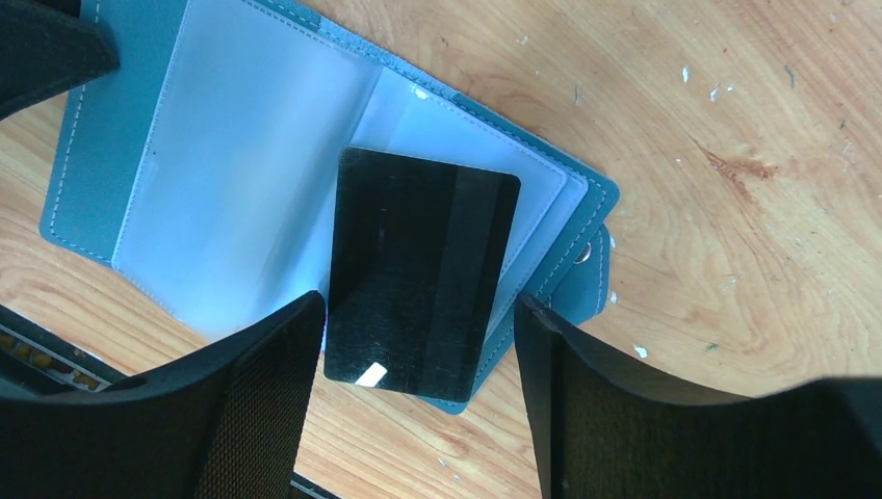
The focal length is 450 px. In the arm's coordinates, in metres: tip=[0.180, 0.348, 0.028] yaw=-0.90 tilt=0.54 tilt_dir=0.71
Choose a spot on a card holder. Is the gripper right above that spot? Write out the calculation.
Card holder: at (191, 197)
Where the gripper would land: (418, 305)
Offset right in the image ≈ -0.069 m
Offset up in the image ≈ 0.038 m
Image right, in the arm's axes = (cos(yaw), sin(yaw)) = (cos(-0.90), sin(-0.90)) = (0.622, -0.783)
Image up, in the arm's axes = (-sin(yaw), cos(yaw)) = (0.783, 0.622)
Move = offset right × image right + offset up × image up = -0.069 × (0.622, -0.783) + 0.038 × (0.783, 0.622) = (-0.013, 0.078) m
New position = tip + move = (0.180, 0.348) + (-0.013, 0.078) = (0.167, 0.426) m
Length of the move = √((-0.013)² + 0.078²) = 0.079 m
Lined up (within 0.02 m)? 0.079 ≥ 0.02, so no
